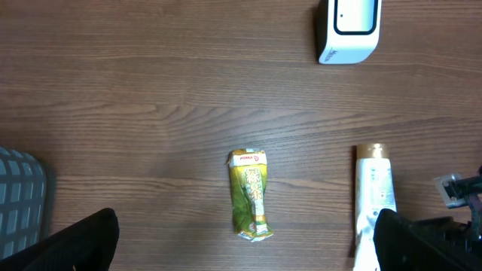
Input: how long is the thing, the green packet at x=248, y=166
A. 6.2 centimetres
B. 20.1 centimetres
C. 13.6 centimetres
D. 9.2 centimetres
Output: C
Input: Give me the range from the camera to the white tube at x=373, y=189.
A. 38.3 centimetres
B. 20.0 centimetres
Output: A
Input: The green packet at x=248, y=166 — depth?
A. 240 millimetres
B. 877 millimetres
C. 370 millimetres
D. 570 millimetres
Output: C
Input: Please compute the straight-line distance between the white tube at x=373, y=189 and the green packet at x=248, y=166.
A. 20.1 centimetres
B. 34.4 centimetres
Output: A
